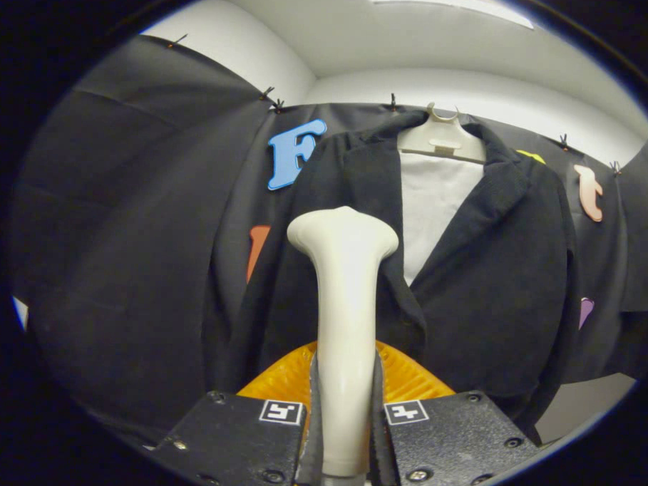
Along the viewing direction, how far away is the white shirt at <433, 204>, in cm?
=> 22.9 cm.
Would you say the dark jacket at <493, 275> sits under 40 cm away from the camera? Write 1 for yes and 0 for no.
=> 1
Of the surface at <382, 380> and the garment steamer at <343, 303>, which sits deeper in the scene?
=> The garment steamer at <343, 303>.
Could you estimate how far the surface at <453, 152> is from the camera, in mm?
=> 248 mm.
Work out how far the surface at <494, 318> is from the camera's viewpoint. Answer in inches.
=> 6.1 in.
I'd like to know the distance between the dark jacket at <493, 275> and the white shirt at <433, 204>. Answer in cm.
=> 11.0 cm.
